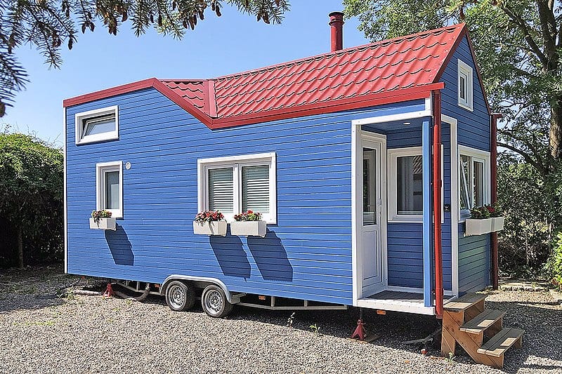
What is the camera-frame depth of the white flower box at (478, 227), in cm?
707.8
